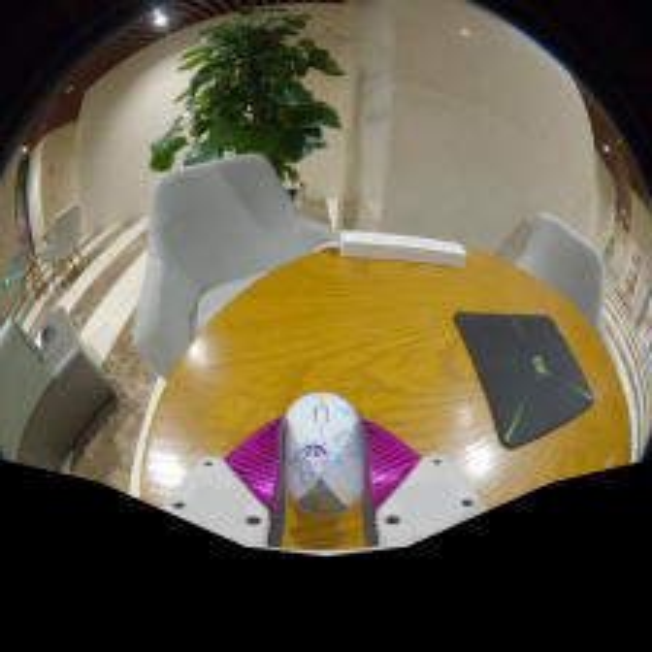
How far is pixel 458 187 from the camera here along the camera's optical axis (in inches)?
29.01

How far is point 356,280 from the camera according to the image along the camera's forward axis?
0.36 meters

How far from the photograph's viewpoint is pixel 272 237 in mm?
910

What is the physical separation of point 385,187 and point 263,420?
0.81 metres

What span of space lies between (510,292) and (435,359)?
26.4 centimetres

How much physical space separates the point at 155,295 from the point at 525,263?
4.115 ft

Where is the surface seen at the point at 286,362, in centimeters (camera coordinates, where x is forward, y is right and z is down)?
(25.4, -4.0, 3.8)

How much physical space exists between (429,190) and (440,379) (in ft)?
2.54

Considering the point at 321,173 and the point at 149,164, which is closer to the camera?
the point at 149,164

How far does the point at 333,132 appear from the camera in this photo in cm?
240.1

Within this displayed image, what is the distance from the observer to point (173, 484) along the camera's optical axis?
0.15 meters

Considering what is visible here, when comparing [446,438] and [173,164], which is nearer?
[446,438]

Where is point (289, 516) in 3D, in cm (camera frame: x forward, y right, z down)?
(14.6, -2.7, 14.1)

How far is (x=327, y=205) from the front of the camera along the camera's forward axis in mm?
2959

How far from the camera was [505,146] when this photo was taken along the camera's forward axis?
1.913ft

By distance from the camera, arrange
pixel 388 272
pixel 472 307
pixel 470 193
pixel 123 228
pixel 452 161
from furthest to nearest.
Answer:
1. pixel 123 228
2. pixel 470 193
3. pixel 452 161
4. pixel 388 272
5. pixel 472 307

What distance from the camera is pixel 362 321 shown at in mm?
302

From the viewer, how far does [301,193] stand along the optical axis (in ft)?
5.03

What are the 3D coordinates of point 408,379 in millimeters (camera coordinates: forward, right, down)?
(242, 82, 55)

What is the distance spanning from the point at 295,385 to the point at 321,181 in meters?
3.26

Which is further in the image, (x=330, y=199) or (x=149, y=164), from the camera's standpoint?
(x=330, y=199)

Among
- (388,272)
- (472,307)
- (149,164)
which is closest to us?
(472,307)

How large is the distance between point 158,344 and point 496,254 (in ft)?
4.21
